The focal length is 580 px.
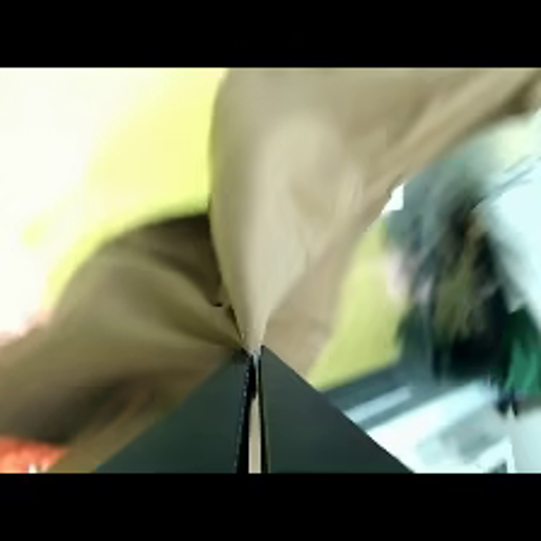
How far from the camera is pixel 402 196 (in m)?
0.737

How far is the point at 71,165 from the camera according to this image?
438 millimetres

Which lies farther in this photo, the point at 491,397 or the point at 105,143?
the point at 491,397

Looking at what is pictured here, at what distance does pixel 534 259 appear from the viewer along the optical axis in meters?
0.810

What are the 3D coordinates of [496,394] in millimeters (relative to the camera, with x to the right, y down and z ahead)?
(377, 178, 895)

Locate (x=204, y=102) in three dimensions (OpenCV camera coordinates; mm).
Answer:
(-43, -158, 517)

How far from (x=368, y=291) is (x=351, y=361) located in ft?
0.278

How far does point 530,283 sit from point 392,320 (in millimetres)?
233

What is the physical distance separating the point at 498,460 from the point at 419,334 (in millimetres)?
252

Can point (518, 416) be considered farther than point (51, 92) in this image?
Yes

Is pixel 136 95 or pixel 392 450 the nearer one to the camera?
pixel 136 95

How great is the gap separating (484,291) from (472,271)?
33 millimetres

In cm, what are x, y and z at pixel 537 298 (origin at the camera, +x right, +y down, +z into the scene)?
(39.9, 2.6, 81.2)

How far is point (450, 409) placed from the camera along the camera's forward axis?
810mm

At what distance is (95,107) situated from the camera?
44.5 cm

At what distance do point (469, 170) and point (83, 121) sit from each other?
58.7 centimetres

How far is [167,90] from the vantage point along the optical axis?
48.6 centimetres

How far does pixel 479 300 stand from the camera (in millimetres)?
864

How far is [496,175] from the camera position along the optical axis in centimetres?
84.1

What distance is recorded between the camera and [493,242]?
0.846 metres

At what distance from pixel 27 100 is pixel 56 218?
86mm
